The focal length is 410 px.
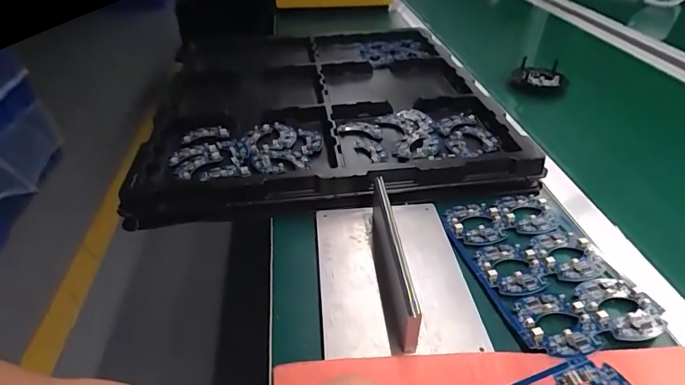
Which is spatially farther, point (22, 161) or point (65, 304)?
point (22, 161)

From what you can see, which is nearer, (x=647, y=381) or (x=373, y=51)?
(x=647, y=381)

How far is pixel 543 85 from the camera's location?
74.8cm

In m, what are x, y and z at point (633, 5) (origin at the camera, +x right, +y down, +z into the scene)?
(1.200, -0.770, 1.687)

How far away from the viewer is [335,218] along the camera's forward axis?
0.476m

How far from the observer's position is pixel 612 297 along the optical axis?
1.252 ft

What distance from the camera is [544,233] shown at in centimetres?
45.5

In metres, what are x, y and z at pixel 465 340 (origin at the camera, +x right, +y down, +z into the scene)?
(0.104, 0.125, 0.345)

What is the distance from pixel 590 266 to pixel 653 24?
4.458 ft

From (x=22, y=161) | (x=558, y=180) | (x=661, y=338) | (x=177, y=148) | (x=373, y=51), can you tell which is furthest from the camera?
(x=558, y=180)

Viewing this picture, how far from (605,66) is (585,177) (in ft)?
1.155

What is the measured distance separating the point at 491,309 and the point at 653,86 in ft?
3.489

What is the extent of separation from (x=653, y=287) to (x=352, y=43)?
1718mm

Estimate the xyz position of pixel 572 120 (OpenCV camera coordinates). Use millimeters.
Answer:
(699, -217, 1245)

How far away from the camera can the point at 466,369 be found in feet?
1.040

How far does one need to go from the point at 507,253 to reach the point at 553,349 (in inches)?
4.43

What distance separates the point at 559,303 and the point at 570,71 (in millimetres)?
1213

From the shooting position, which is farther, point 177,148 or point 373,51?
point 373,51

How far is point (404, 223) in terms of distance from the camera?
1.544 ft

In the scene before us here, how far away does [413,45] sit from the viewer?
838mm

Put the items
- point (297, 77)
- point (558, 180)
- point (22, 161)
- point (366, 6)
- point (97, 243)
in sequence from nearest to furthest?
1. point (297, 77)
2. point (366, 6)
3. point (22, 161)
4. point (558, 180)
5. point (97, 243)

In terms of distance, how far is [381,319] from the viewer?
36.4 centimetres

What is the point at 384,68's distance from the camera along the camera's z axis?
2.478 ft
